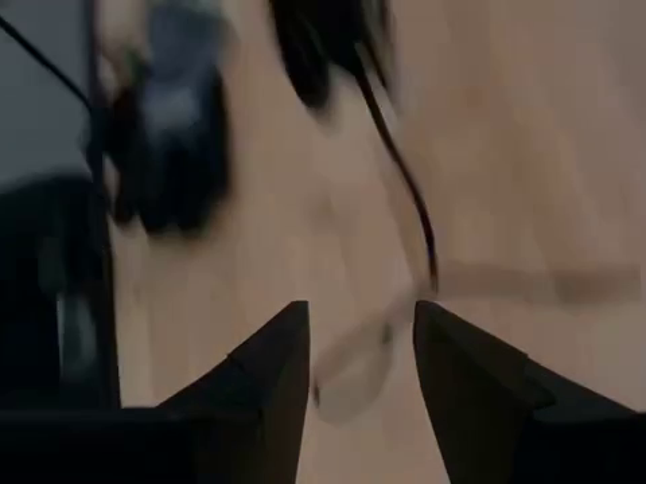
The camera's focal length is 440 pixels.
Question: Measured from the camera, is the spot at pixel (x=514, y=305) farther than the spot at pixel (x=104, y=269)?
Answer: no

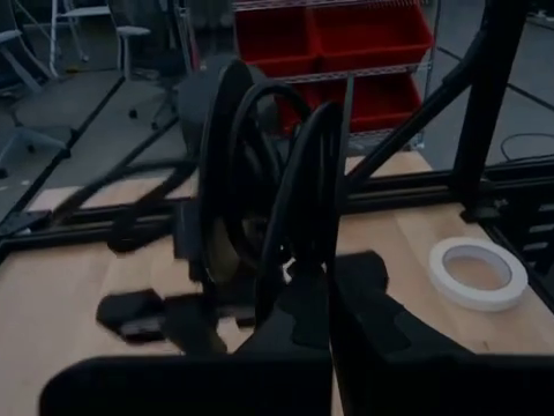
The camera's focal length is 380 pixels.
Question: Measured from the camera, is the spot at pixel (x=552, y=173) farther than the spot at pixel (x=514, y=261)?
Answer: yes

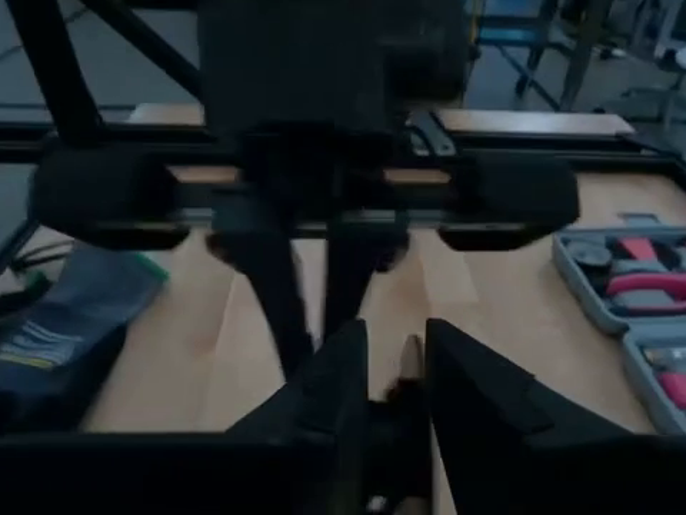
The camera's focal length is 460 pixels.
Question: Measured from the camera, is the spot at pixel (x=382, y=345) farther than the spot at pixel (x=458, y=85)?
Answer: yes

